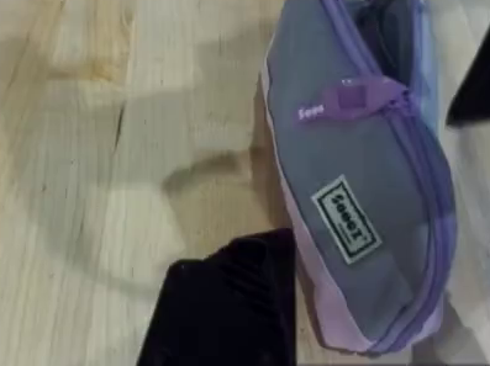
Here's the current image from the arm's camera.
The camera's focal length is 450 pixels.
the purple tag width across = 18 mm
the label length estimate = 40 mm
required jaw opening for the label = 18 mm
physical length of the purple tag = 43 mm
